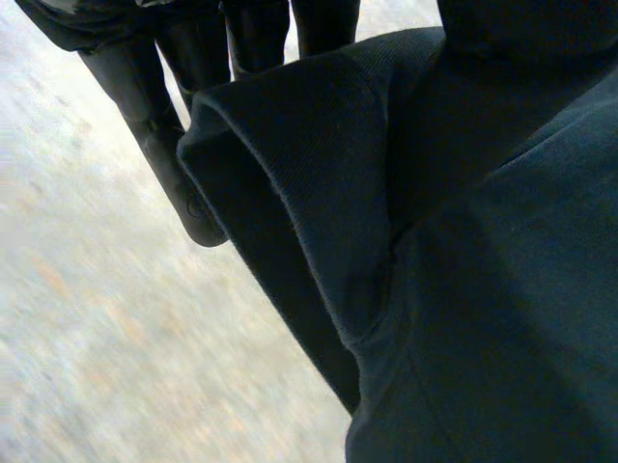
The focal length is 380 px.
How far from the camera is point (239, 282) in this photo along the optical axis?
70.2cm

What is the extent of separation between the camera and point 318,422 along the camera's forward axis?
68.8 cm

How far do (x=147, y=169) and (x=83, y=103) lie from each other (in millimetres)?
171

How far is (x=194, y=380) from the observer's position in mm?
657

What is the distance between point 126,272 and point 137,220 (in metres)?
0.095

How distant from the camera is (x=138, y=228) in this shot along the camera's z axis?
682 mm

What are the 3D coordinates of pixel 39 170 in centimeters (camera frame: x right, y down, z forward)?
(-47.9, -11.4, 66.4)

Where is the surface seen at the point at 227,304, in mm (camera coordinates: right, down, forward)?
(-151, 127, 691)

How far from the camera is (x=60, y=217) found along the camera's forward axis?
65.8 cm

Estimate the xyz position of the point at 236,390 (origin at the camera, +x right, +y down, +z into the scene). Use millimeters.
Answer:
(-131, 275, 668)

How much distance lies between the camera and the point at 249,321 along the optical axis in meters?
0.692

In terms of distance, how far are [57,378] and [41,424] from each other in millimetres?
71

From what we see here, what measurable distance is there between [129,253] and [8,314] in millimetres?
208

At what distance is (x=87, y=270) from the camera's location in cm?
65.2

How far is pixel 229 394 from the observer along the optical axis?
66.5 centimetres

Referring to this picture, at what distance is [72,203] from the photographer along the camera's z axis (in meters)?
0.666

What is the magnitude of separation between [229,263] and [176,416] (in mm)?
275

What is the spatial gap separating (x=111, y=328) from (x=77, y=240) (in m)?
0.165
